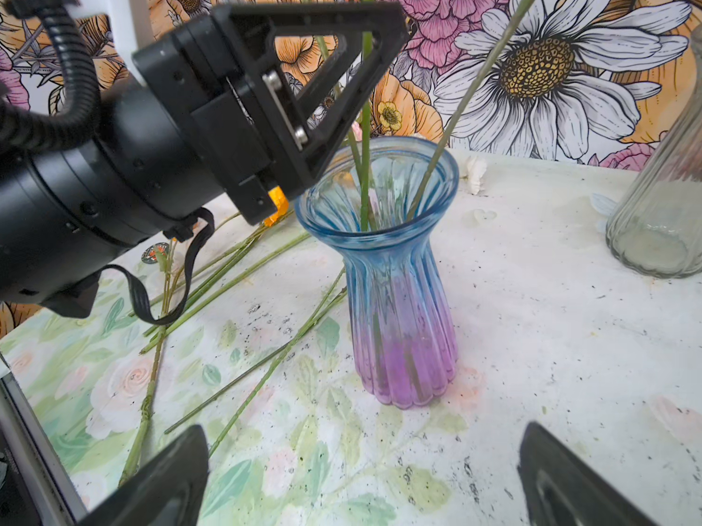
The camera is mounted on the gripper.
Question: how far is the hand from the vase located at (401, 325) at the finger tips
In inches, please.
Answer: The gap from the gripper tips to the vase located at (401, 325) is around 5.6 in.

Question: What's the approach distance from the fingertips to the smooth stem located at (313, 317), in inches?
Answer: Counting only the direction the gripper points, the smooth stem located at (313, 317) is ahead of the jaw tips by 10.7 in.

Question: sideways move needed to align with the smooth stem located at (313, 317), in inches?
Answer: To line the gripper up with the smooth stem located at (313, 317), it needs to move 2.3 in left.

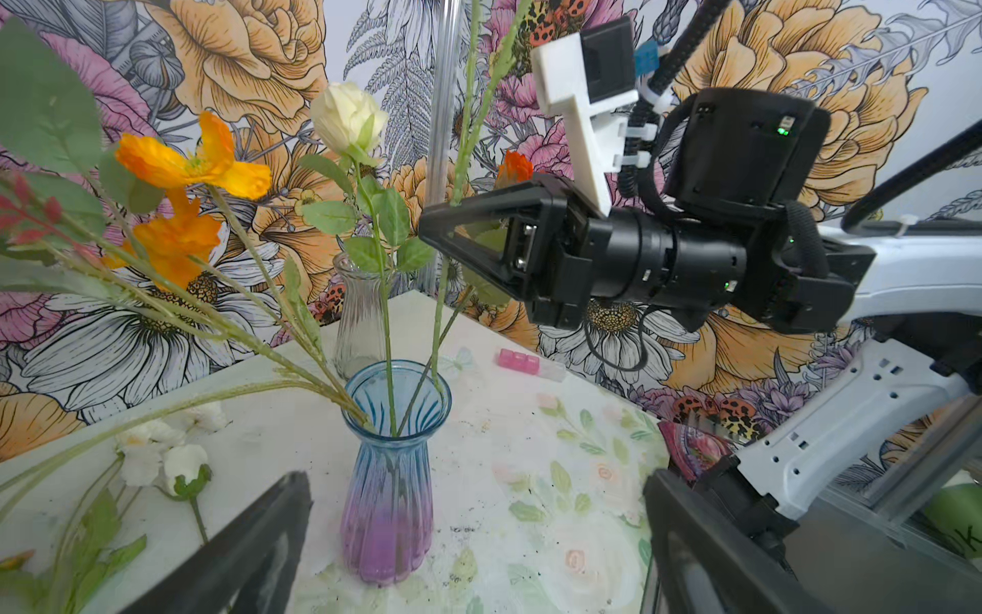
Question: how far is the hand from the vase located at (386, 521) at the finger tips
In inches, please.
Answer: The gap from the gripper tips to the vase located at (386, 521) is around 11.9 in.

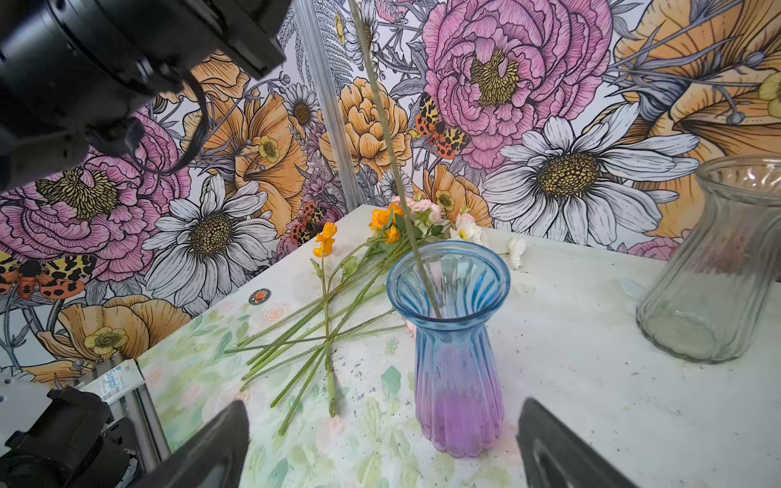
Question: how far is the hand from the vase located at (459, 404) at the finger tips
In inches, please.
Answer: The gap from the gripper tips to the vase located at (459, 404) is around 8.1 in.

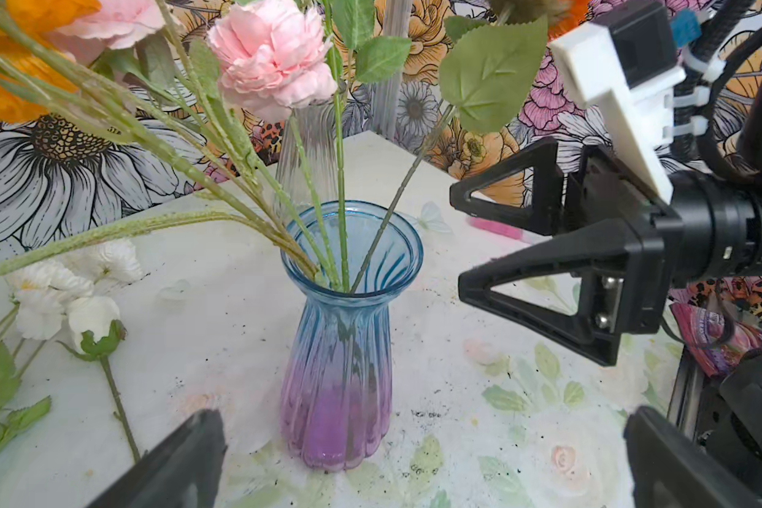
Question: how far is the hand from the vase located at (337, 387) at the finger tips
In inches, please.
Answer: The gap from the gripper tips to the vase located at (337, 387) is around 9.7 in.

